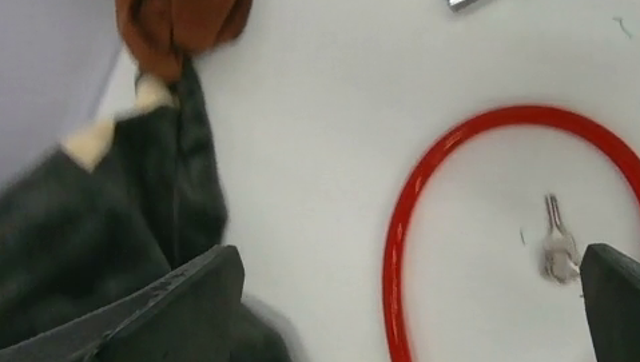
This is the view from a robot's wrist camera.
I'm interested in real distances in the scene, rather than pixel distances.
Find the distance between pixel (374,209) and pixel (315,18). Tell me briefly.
Straight-line distance, pixel (374,209) to pixel (315,18): 15 cm.
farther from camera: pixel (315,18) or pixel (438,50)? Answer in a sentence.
Ranking pixel (315,18) and pixel (438,50) by depth, the farther comes out as pixel (315,18).
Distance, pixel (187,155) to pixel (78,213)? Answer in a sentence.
The segment joining pixel (187,155) and pixel (78,213) has a length of 9 cm.
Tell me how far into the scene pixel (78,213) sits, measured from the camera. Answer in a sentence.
From where the picture was taken, pixel (78,213) is about 40 cm away.
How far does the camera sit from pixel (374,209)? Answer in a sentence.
Relative to the camera, pixel (374,209) sits at a depth of 39 cm.
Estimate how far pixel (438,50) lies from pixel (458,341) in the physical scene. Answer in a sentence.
The distance of pixel (458,341) from pixel (438,50) is about 19 cm.
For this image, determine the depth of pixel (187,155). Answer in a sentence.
The camera depth at pixel (187,155) is 46 cm.
